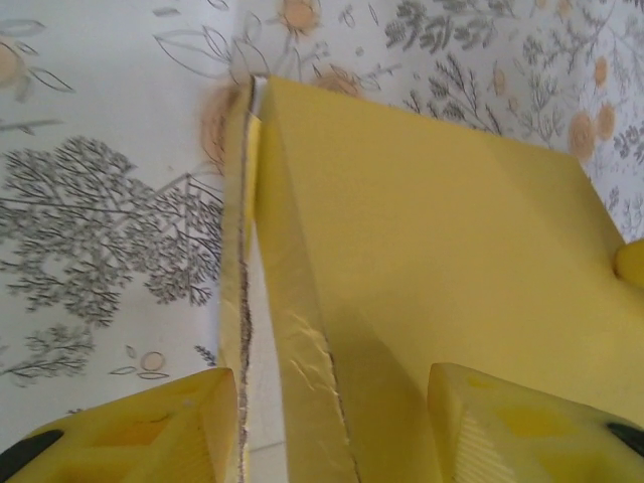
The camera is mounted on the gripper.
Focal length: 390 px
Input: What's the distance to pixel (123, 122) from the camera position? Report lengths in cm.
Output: 12.7
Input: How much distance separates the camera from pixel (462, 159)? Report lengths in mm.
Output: 157
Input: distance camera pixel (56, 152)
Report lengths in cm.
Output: 11.8
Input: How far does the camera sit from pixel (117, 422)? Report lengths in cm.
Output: 7.0
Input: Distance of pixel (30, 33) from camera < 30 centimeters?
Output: yes
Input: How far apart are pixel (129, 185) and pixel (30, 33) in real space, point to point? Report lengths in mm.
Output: 49
